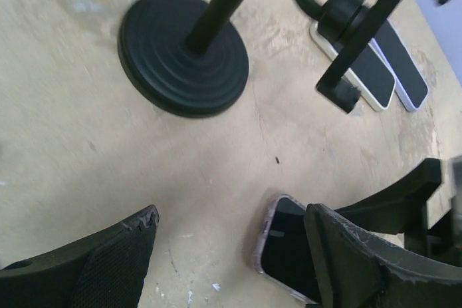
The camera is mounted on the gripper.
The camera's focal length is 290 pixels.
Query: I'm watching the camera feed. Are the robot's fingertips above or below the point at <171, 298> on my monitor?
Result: above
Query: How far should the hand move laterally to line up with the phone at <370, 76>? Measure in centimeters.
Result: right 16.6 cm
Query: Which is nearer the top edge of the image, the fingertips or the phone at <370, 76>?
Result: the phone at <370, 76>
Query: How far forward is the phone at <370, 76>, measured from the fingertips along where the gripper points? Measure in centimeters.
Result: around 25.9 cm
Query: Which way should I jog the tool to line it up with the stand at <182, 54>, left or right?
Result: left
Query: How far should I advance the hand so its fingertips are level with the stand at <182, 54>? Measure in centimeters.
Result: around 13.6 cm
